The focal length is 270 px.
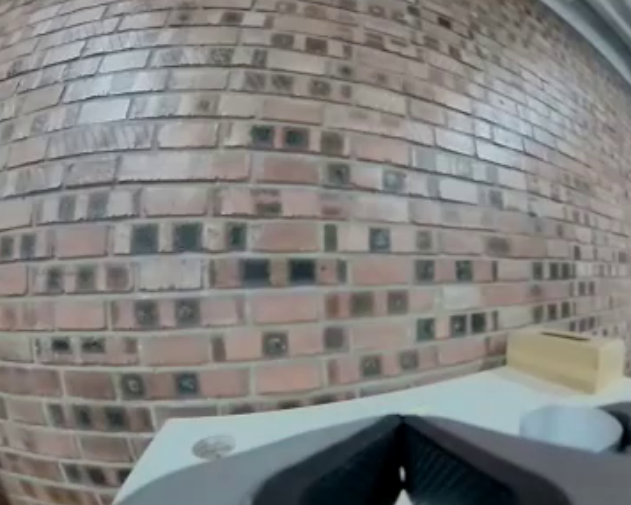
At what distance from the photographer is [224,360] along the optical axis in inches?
16.12

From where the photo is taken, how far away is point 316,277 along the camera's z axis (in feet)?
1.460

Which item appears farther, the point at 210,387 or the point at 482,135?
the point at 482,135

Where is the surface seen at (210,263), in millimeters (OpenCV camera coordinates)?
(-166, 14, 427)

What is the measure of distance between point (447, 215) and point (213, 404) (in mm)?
549

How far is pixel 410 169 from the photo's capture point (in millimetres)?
494

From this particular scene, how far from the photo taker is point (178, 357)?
40.1cm

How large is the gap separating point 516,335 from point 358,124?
54.2 cm

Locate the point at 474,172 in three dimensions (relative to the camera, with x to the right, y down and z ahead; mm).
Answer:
(340, -189, 517)

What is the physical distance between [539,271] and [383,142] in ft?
1.639

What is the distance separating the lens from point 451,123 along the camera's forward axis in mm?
523

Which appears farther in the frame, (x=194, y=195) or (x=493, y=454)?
(x=194, y=195)

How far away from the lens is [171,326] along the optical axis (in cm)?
40.6

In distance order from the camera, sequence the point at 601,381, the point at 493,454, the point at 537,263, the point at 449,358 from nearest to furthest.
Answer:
the point at 493,454
the point at 601,381
the point at 449,358
the point at 537,263

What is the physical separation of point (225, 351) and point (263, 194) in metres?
0.258

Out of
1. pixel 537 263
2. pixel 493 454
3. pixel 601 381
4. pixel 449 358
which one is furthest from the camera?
pixel 537 263

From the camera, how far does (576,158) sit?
0.596 m

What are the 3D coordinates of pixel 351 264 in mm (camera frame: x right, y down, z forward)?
(61, 21, 456)

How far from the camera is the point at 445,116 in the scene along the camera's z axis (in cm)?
52.5

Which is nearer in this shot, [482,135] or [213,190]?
[213,190]

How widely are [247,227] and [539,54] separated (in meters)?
1.132

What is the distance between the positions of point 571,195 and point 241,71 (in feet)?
3.005

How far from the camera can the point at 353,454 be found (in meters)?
0.068
